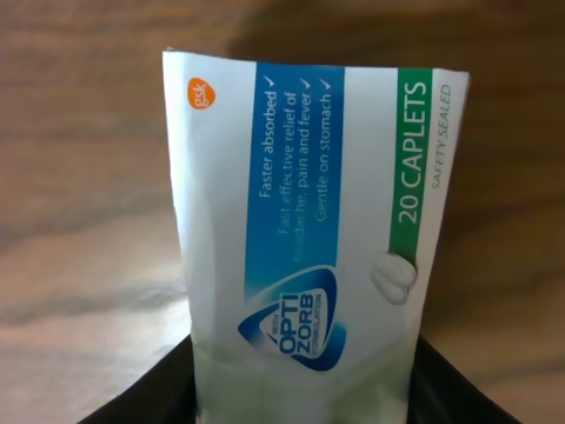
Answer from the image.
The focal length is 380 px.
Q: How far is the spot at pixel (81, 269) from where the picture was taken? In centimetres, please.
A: 11.2
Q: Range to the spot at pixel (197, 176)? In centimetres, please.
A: 6.2
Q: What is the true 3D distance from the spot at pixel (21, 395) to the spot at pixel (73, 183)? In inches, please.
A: 2.9
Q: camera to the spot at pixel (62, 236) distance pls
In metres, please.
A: 0.111
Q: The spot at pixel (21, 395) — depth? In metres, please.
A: 0.126
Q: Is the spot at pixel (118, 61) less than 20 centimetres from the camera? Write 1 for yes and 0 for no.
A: 1
